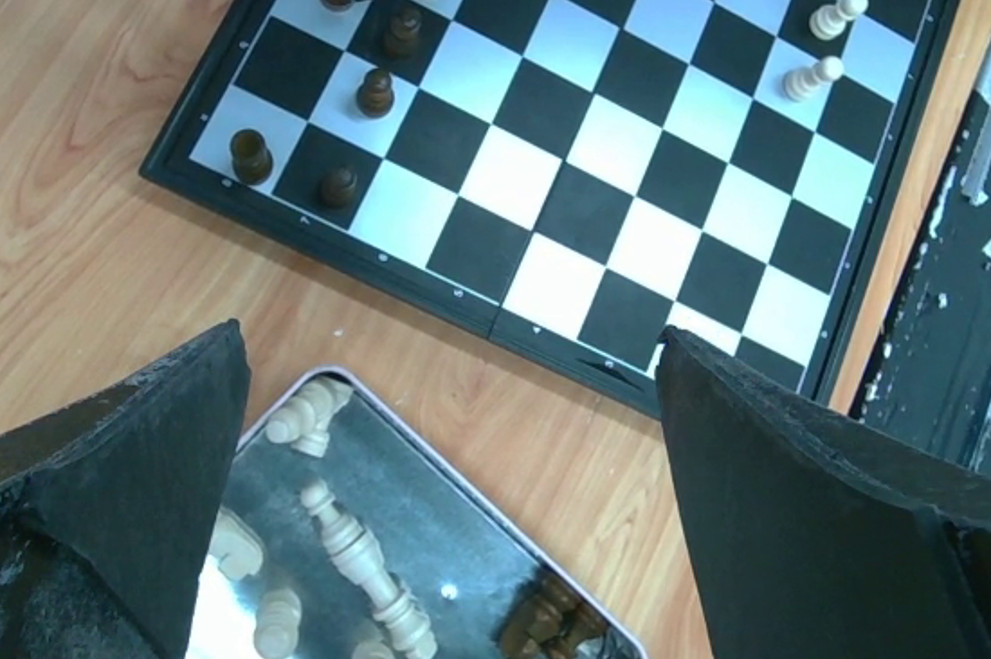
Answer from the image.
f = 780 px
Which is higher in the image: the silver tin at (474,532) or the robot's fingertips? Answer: the robot's fingertips
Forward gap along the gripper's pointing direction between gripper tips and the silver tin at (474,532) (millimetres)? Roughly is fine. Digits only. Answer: 34
